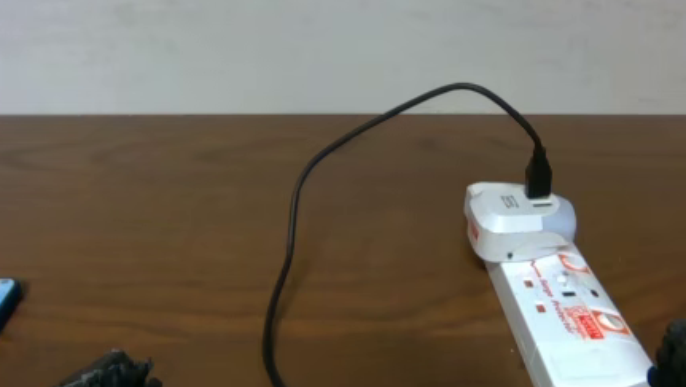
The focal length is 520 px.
depth at the spot at [486, 88]: 594 millimeters.
depth at the red switches @ [541, 308]: 300 millimeters.
depth at the spot at [623, 242]: 395 millimeters.
